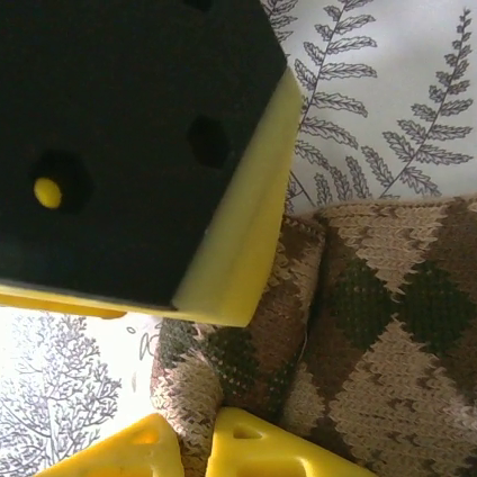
the argyle fabric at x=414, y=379 left or right of hand: right
depth to the argyle fabric: 7.9 cm
